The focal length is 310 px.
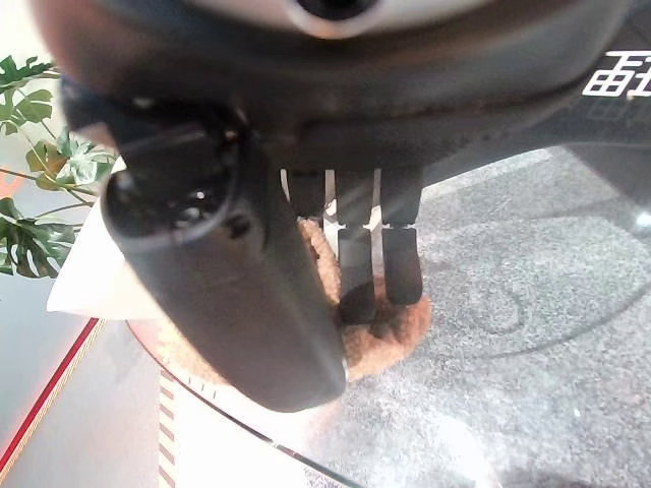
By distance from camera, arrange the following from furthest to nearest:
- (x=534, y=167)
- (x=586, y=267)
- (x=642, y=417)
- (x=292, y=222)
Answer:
(x=534, y=167) > (x=586, y=267) > (x=642, y=417) > (x=292, y=222)

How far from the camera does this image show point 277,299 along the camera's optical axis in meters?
0.061

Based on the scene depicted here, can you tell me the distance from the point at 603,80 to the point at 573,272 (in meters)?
0.330

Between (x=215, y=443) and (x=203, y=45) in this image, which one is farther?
(x=215, y=443)

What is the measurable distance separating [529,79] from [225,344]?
0.073m

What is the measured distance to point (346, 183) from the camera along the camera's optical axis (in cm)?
9.9

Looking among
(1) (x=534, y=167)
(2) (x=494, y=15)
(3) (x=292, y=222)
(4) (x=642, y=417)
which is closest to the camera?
(2) (x=494, y=15)

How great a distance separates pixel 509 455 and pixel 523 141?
35.5 cm

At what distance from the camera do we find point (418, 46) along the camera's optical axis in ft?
0.139

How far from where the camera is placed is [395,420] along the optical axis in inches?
17.37

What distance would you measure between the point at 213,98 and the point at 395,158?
1.42 inches

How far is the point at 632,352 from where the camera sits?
0.313 meters

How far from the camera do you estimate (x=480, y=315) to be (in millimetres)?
422

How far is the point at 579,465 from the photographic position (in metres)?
0.302

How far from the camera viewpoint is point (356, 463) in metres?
0.453

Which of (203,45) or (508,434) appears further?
(508,434)

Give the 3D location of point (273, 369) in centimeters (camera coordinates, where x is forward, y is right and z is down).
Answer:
(7.2, -1.2, 2.7)

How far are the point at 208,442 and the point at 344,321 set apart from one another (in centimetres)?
77.2

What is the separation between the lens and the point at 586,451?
30.3 centimetres

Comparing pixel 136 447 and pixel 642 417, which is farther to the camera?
pixel 136 447

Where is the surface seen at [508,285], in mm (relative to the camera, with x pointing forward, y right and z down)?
(417, 249, 42)

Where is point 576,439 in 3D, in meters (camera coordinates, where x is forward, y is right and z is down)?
(0.312, 0.259, 0.192)

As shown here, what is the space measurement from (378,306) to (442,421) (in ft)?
1.233
